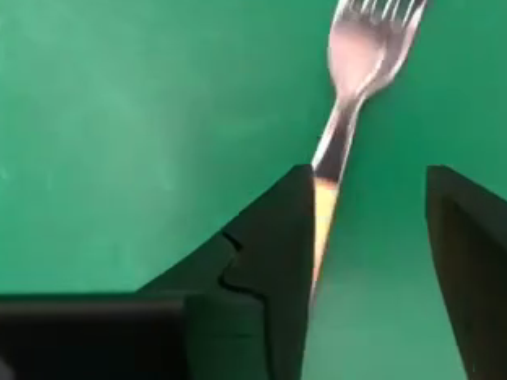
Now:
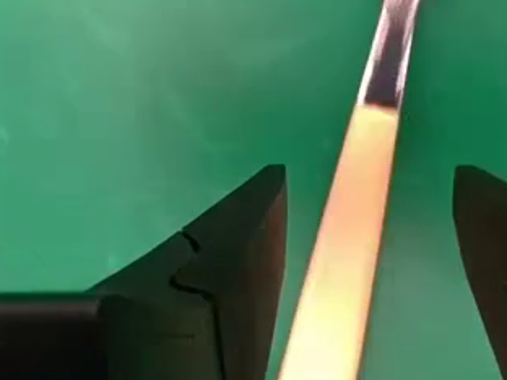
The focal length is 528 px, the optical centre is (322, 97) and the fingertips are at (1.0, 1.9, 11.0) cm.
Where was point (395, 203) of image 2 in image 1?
[329, 258]
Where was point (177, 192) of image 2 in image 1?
[156, 235]
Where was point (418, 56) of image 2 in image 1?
[358, 143]
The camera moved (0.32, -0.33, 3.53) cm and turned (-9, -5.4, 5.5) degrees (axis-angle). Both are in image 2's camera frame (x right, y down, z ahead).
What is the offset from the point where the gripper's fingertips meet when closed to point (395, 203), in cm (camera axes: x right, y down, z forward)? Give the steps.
Match in image 1: (329, 258)
Lens distortion: small
Corrected for the turn = (329, 258) rotated by (9, 5.4, -5.5) degrees = (389, 168)
Disparity in y = 168 - 203 = -35 px
Pixels from centre = 168 - 97 = 71 px
Depth = (focal length * move down - pixels from centre * move ahead) / disparity = (528 * (-0.33) - 71 * 3.53) / (-35) = (-174.24 - 250.63) / (-35) = -424.87 / (-35) = 12.1 cm
Right of the camera = (x - centre x) * depth / focal length = (395 - 322) * 12.1 / 528 = 1.7 cm
Down from the camera = (y - centre y) * depth / focal length = (203 - 97) * 12.1 / 528 = 2.4 cm
From the fingertips = (right, down, depth) - fingertips = (1.7, 2.4, 12.1) - (1.0, 1.9, 11.0) = (0.7, 0.5, 1.1) cm
Would the fingertips close on that exact spot? maybe
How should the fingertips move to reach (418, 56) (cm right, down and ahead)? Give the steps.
Match in image 1: (358, 143)
Lens distortion: small
Corrected for the turn = (358, 143) rotated by (9, 5.4, -5.5) degrees = (409, 54)
Disparity in x = 409 - 418 = -9 px, too small to triangulate
Depth by eye ≈ 11.3 cm
Right of the camera = (x - centre x) * depth / focal length = (418 - 322) * 11.3 / 528 = 2.1 cm
Down from the camera = (y - centre y) * depth / focal length = (56 - 97) * 11.3 / 528 = -0.9 cm
From the fingertips = (right, down, depth) - fingertips = (2.1, -0.9, 11.3) - (1.0, 1.9, 11.0) = (1.1, -2.8, 0.3) cm
Would the fingertips close on that exact spot? no
